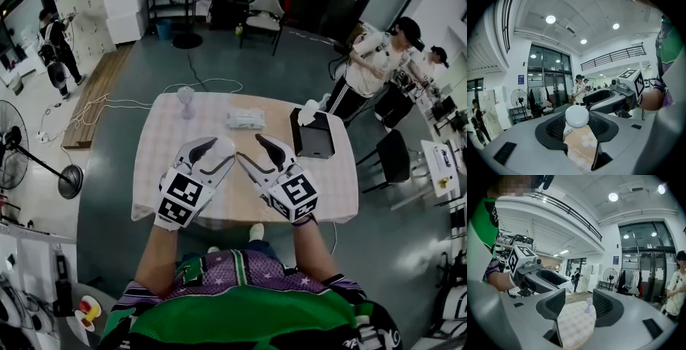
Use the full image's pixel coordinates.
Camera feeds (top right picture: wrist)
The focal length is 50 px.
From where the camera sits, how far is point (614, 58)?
3.471 m

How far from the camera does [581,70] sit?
5772 millimetres

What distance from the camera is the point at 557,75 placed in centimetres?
382.0

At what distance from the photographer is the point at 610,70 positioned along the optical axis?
432.7 cm

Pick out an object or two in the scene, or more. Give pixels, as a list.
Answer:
- tape measure [577, 116]

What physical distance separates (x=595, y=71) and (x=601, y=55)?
5.312ft

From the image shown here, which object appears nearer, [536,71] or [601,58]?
[536,71]

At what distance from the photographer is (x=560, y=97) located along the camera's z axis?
3.764m

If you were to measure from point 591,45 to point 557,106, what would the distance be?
650.9cm

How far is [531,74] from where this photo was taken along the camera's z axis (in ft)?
8.009

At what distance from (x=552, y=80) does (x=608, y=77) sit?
259.28 inches

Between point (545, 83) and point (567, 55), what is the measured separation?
3.623 m

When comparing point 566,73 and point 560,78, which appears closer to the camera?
point 560,78

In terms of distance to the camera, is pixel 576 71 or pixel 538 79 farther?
pixel 576 71

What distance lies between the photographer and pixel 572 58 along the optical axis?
4.784m

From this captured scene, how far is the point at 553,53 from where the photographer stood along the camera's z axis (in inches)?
145.25

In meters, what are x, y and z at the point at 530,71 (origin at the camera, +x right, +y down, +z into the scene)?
(-2.696, -0.912, 2.347)

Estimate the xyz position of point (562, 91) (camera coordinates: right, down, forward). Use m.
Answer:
(-1.106, 0.329, 4.009)
